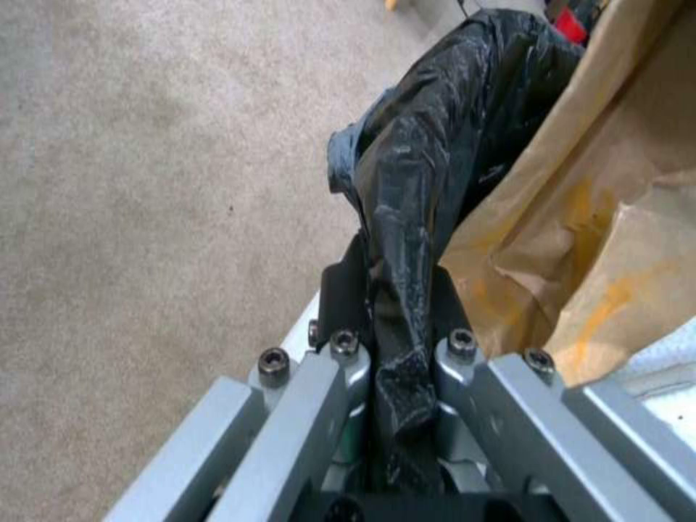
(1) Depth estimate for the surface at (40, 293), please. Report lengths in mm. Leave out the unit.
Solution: 375
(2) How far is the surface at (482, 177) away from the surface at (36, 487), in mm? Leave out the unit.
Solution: 419
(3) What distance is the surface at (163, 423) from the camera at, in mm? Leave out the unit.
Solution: 386
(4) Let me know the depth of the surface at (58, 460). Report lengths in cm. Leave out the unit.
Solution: 33.1
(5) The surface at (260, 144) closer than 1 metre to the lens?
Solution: Yes
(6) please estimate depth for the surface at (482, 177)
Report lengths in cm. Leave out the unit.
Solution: 15.0
